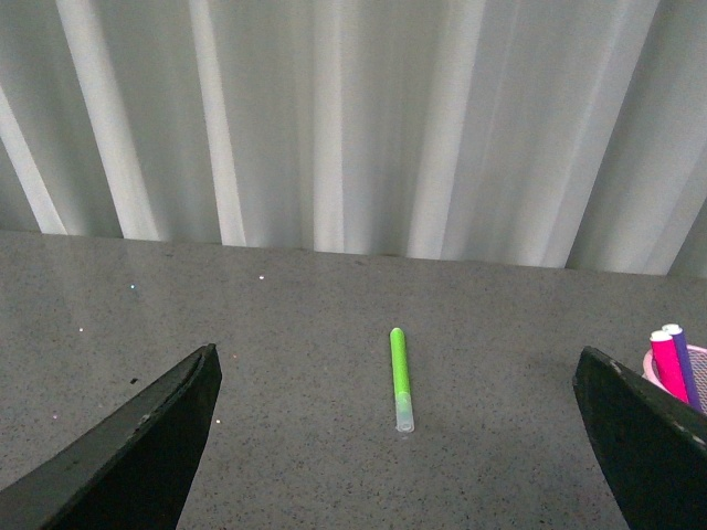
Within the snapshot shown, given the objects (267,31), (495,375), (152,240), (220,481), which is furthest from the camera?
(152,240)

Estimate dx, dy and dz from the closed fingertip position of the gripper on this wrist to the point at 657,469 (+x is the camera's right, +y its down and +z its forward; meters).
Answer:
(0.043, 0.013, -0.027)

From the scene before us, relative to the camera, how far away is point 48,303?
548 mm

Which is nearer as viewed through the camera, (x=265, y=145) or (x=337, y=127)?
(x=337, y=127)

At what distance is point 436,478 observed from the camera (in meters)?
0.366

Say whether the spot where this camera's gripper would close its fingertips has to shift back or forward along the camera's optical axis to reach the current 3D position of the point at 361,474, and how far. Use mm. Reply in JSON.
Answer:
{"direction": "forward", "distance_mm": 265}

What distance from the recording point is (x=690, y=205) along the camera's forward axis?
60.6cm

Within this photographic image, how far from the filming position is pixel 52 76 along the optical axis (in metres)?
0.582

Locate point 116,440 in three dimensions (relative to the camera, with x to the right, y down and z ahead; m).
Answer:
(-0.037, 0.026, 0.068)

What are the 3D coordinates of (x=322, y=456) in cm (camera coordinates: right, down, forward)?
(-2.7, 16.0, 38.0)

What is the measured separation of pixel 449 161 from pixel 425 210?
3.13 inches

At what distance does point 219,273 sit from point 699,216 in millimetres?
698

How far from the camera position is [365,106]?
0.562 m

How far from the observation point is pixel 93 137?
0.618 m

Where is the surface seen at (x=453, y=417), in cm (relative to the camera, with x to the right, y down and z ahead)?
(9.6, 14.0, 42.0)

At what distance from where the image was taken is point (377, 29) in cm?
52.1

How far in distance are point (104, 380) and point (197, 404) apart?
427 mm

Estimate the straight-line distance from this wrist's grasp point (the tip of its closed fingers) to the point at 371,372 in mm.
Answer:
375

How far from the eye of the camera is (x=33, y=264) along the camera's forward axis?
62.1cm

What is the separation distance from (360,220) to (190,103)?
28.3 cm

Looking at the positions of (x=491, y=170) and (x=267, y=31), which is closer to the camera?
(x=267, y=31)

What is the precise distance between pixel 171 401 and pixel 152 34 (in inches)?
23.87

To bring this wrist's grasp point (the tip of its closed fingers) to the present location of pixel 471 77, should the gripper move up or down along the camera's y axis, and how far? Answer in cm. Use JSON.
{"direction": "up", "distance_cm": 25.1}

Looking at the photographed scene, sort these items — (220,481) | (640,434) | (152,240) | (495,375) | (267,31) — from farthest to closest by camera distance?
(152,240), (267,31), (495,375), (220,481), (640,434)

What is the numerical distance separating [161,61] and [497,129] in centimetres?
45.1

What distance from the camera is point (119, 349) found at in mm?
483
